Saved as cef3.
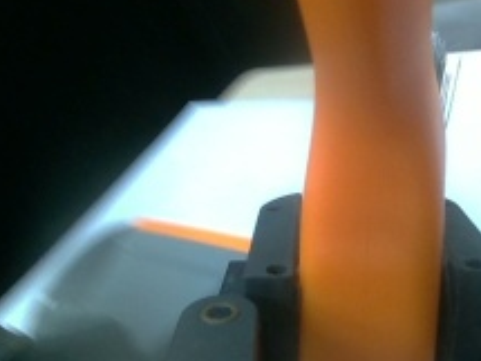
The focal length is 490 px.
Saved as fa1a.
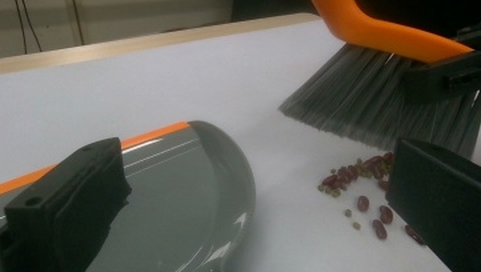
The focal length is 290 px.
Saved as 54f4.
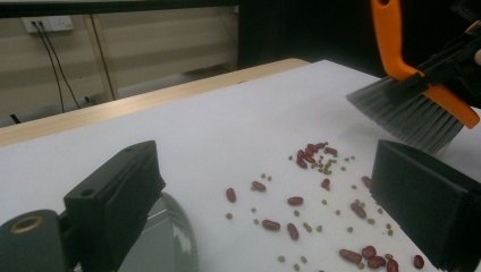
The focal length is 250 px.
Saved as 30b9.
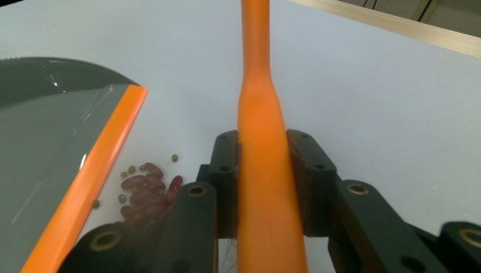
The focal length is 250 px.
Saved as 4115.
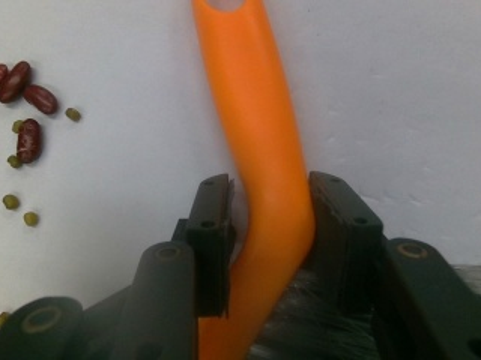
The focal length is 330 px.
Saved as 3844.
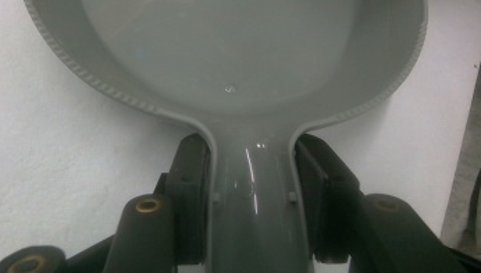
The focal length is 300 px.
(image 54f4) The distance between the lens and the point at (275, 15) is 1.349 m.
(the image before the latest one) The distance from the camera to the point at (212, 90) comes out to 0.095 m.
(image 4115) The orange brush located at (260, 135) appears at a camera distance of 0.088 m.
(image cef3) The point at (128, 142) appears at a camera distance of 1.392 m.
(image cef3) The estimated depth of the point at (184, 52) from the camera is 1.461 m.
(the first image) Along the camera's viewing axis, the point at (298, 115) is 0.486 m out.
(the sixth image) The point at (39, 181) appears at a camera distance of 0.111 m.
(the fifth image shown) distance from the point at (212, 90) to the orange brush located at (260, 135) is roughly 0.021 m
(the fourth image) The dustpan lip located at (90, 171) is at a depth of 0.174 m.
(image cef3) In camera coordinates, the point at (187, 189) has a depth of 0.489 m.
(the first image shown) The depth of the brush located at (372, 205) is 0.074 m.
